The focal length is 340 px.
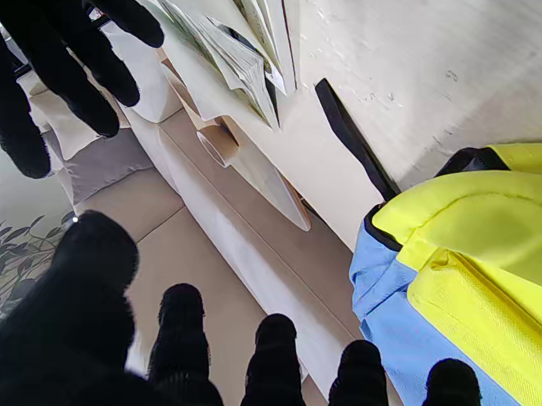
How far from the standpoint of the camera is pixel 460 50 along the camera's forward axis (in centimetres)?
15.1

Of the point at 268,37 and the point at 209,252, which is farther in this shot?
the point at 209,252

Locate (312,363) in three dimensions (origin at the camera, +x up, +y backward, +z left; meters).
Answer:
(-0.257, -0.535, -0.067)

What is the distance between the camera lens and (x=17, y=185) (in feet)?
2.540

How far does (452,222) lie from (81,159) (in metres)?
0.843

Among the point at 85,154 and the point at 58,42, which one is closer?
the point at 58,42

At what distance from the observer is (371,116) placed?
0.814 ft

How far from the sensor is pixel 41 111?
85.5 cm

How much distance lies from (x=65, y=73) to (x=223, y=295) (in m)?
0.472

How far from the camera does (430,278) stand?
0.197 metres

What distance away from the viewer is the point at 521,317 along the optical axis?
17.3 centimetres

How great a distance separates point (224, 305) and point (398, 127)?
18.66 inches

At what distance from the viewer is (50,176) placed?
30.91 inches

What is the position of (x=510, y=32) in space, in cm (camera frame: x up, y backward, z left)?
(6.4, -12.6, -9.0)

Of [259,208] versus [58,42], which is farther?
[259,208]

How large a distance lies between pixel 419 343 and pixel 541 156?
17.7cm

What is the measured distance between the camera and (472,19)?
0.137 meters
